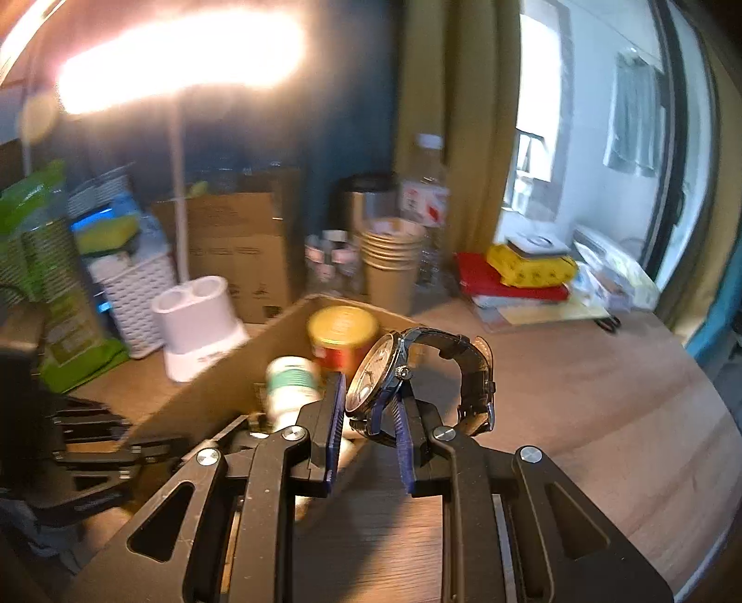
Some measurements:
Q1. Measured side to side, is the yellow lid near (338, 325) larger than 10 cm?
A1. No.

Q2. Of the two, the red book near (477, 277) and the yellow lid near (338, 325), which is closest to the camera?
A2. The yellow lid.

